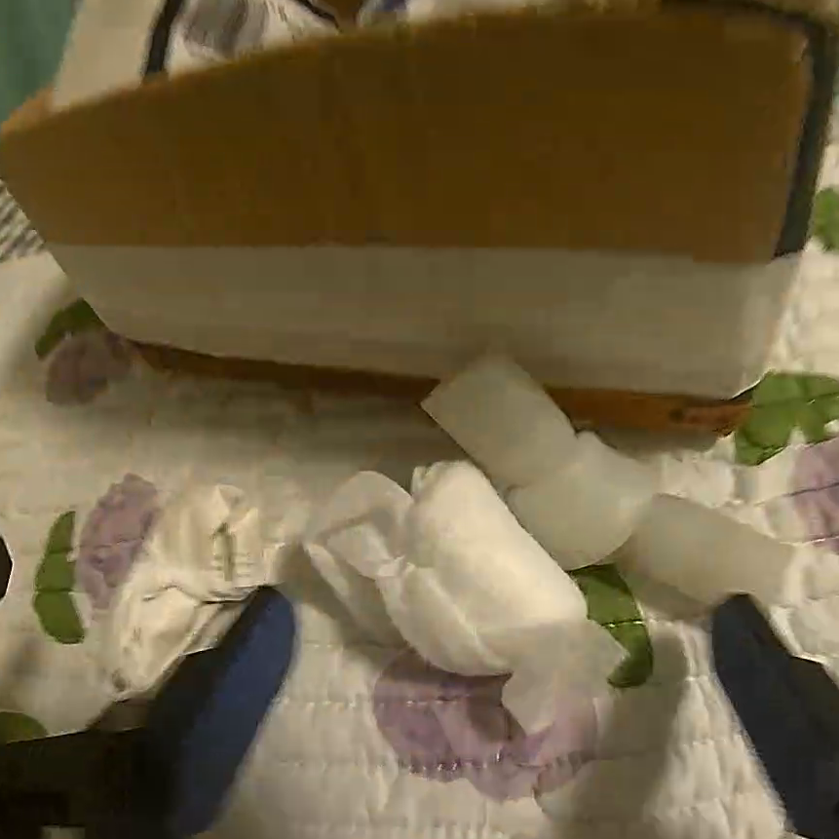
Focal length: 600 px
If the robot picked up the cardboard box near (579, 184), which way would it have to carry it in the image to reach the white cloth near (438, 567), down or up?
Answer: down
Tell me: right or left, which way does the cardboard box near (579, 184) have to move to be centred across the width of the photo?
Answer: left
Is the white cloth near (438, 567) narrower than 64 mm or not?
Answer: Yes
